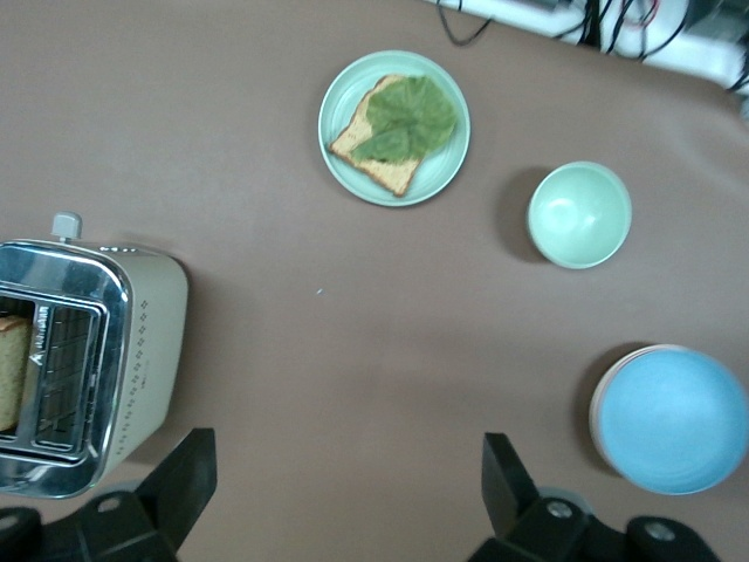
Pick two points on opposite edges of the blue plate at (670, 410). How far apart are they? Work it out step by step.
Actual size ≈ 20.9 cm
Opposite edges: (669, 345), (669, 493)
Apparent size = 493 − 345 = 148 px
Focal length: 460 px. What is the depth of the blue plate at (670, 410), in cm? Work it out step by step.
Depth = focal length × actual size / apparent size = 460 × 20.9 / 148 = 65.0 cm
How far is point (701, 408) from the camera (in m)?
0.649
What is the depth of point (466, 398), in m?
0.646
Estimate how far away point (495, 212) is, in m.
0.635
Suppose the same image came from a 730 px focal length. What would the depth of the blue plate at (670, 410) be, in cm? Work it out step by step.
Depth = focal length × actual size / apparent size = 730 × 20.9 / 148 = 103.1 cm
